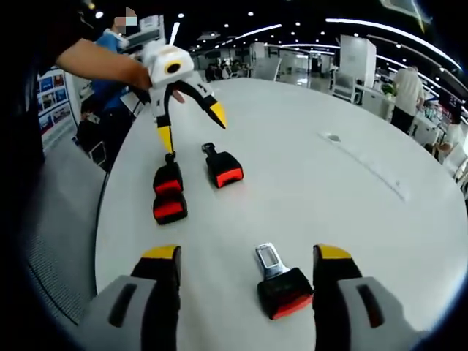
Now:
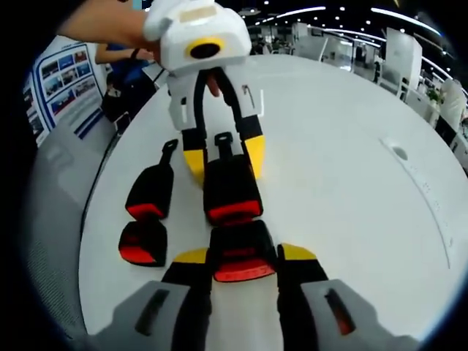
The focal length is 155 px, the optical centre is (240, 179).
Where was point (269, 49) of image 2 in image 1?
[228, 72]
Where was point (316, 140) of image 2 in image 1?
[267, 139]
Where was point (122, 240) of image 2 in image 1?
[156, 205]
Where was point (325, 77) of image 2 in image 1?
[277, 94]
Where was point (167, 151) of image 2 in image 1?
[169, 158]
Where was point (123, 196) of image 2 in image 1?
[139, 191]
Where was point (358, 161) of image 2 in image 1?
[297, 146]
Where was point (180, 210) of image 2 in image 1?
[190, 187]
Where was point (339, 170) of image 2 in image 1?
[284, 152]
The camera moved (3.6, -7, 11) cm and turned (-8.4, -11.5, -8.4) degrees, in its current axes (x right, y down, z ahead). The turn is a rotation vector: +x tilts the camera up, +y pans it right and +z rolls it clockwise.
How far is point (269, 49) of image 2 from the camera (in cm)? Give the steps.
In image 1: (228, 72)
Lens distortion: too large to triangulate
Depth by eye ≈ 393.5 cm
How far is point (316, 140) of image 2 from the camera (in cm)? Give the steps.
In image 1: (267, 139)
Lens distortion: too large to triangulate
Depth by eye ≈ 20.9 cm
